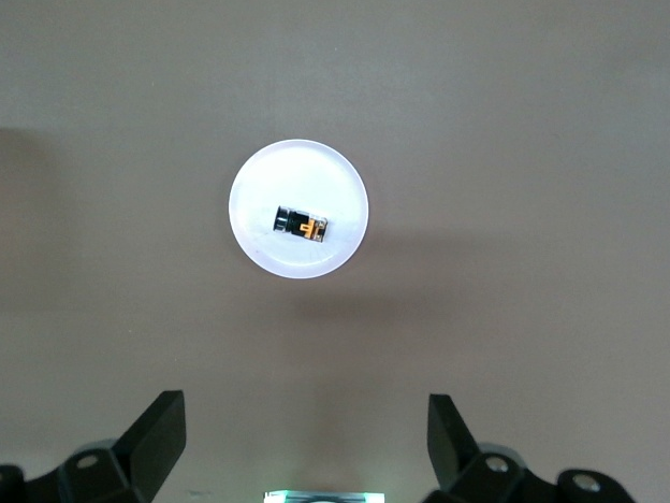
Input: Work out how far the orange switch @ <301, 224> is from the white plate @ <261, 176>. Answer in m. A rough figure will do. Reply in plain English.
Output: 0.08 m or so.
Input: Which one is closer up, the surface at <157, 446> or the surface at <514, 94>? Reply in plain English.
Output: The surface at <157, 446> is closer.
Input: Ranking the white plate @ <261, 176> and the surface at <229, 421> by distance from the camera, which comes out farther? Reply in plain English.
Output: It would be the surface at <229, 421>.
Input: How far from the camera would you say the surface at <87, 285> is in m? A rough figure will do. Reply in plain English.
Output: About 0.60 m.
